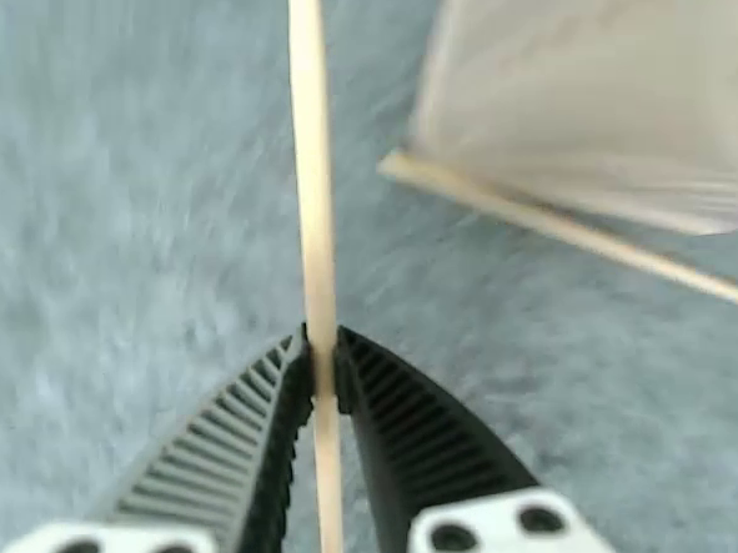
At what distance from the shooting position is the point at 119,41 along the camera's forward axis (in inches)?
7.09

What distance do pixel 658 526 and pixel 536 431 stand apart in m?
0.070

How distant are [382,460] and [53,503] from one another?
183mm

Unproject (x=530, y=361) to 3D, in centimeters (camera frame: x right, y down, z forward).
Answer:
(6.0, 3.2, 21.1)

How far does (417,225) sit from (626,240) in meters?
0.075

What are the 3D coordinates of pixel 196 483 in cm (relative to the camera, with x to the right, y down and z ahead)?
(-2.6, 3.2, 8.7)

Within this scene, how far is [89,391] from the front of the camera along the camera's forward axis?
208 millimetres

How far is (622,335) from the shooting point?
21.0 cm

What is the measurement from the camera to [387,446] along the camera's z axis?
0.095 meters

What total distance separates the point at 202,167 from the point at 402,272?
3.05 inches

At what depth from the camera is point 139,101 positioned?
18.5 centimetres

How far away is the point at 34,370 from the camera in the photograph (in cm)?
20.5

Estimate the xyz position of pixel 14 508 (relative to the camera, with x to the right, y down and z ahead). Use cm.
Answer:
(-13.6, 8.9, 21.6)

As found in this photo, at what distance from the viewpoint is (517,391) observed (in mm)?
213

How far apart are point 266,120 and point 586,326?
0.136 meters

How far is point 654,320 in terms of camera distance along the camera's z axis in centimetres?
20.9

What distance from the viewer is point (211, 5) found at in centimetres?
17.8

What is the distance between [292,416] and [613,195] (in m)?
0.140
